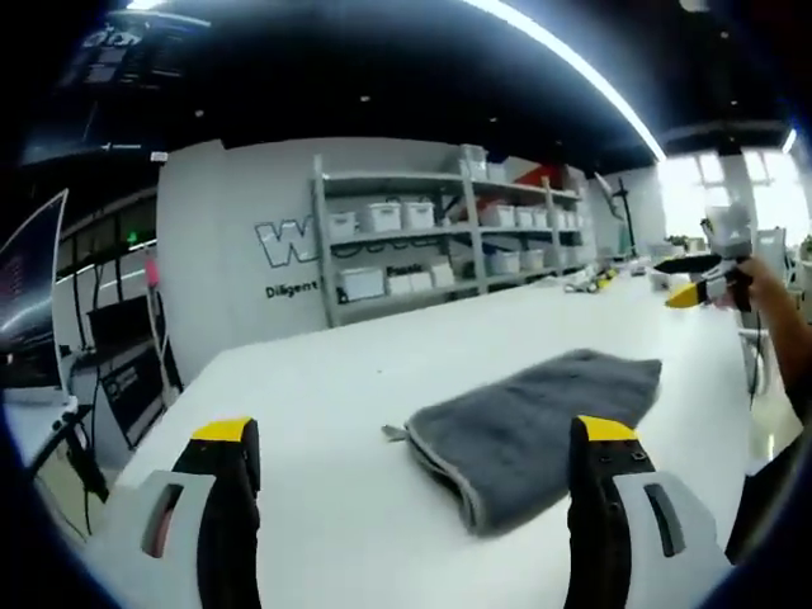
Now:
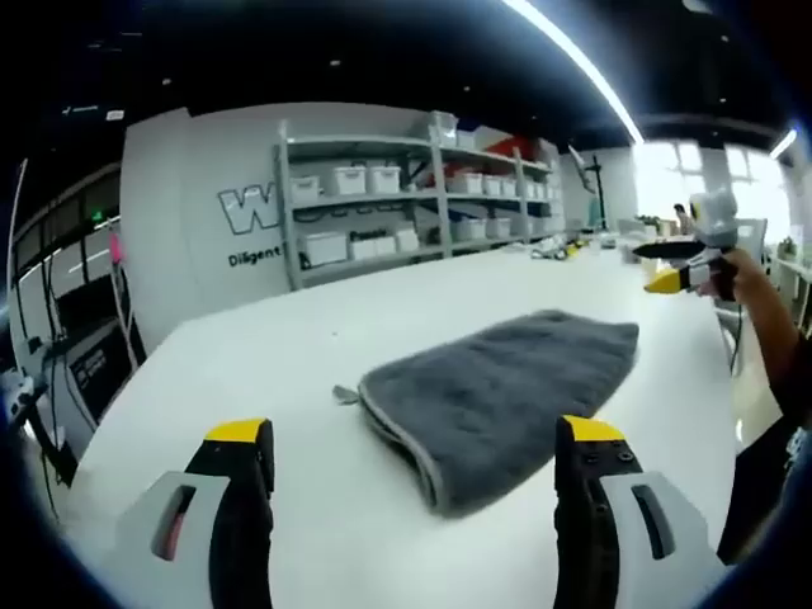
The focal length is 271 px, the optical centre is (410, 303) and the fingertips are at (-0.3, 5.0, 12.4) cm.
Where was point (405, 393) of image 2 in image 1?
[449, 432]
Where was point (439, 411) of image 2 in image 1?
[480, 447]
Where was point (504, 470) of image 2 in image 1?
[536, 496]
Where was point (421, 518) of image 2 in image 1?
[462, 539]
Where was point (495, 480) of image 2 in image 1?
[528, 505]
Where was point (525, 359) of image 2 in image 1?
[557, 399]
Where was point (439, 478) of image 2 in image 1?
[478, 504]
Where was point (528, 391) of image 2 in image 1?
[559, 428]
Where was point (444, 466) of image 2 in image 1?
[483, 494]
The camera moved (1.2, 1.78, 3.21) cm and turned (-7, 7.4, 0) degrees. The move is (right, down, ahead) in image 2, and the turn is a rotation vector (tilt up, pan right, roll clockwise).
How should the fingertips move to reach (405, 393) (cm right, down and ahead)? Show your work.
Same point in image 1: (449, 432)
Lens distortion: small
With the camera's turn undone = (449, 432) rotated by (7, -7.4, 0) degrees = (413, 392)
Shift in x = 413 - 405 = 8 px, too small to triangulate
Depth by eye ≈ 23.9 cm
Right of the camera ≈ -0.5 cm
Down from the camera ≈ 8.3 cm
Offset = (right, down, depth) - fingertips = (-0.5, 8.3, 23.9) - (-0.3, 5.0, 12.4) = (-0.2, 3.3, 11.5) cm
Would closing now pinch that exact spot? no
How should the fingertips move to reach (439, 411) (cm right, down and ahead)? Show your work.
Same point in image 1: (480, 447)
Lens distortion: too large to triangulate
Depth by eye ≈ 20.9 cm
Right of the camera ≈ 2.4 cm
Down from the camera ≈ 8.9 cm
Offset = (right, down, depth) - fingertips = (2.4, 8.9, 20.9) - (-0.3, 5.0, 12.4) = (2.7, 3.9, 8.5) cm
Would closing now pinch that exact spot? no
